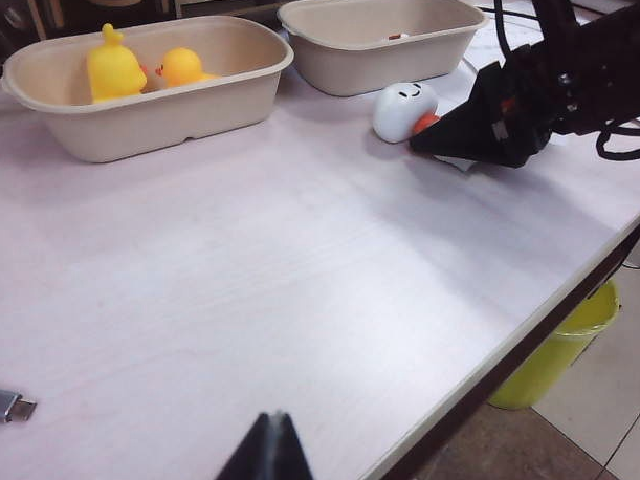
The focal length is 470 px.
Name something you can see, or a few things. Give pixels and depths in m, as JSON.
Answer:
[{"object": "pale wood-grain table", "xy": [242, 291], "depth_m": 0.244}]

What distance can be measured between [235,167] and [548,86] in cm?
19.7

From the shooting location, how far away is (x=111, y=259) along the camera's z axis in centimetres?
25.5

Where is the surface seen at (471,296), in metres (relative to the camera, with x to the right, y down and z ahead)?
(0.080, 0.030, 0.251)

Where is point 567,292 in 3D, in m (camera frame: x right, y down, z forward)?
(0.142, 0.030, 0.273)

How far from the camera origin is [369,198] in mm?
306

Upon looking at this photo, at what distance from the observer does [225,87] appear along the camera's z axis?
0.313 metres

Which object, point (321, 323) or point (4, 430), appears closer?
point (4, 430)

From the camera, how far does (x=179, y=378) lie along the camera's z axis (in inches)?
8.15

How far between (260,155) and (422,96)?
122 mm

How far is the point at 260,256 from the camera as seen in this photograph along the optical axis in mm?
262

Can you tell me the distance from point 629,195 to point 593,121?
0.085 metres

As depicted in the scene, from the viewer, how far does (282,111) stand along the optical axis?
381 millimetres

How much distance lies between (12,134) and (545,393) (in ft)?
3.275

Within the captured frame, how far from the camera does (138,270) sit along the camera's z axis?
0.821 ft

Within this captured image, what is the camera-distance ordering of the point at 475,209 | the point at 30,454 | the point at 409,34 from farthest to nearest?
the point at 409,34, the point at 475,209, the point at 30,454

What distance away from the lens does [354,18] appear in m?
0.454

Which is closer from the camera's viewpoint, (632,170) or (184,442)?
(184,442)
